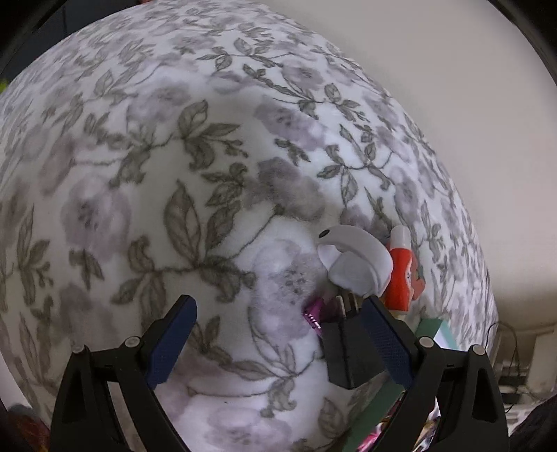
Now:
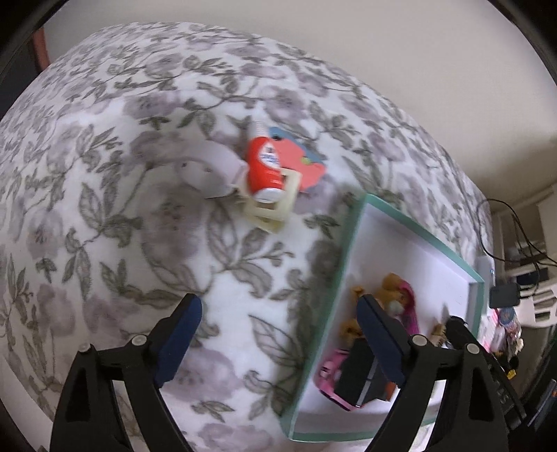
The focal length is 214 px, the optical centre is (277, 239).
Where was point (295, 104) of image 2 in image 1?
[413, 200]
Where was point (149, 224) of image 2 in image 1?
[265, 287]
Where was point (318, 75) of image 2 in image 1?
[430, 169]
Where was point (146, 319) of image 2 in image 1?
[225, 384]
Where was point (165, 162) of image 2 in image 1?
[298, 216]
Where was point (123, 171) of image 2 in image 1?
[245, 199]
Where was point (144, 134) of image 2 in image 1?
[279, 161]
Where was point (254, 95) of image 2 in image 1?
[387, 172]
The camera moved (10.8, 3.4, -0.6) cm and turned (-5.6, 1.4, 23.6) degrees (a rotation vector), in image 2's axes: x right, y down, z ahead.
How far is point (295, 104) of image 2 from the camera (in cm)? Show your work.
In image 1: (413, 200)
Lens distortion: too large to triangulate
Estimated depth ≈ 23.3 cm
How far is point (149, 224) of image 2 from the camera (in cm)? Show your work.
In image 1: (265, 287)
Lens distortion: too large to triangulate
Estimated depth ≈ 15.8 cm
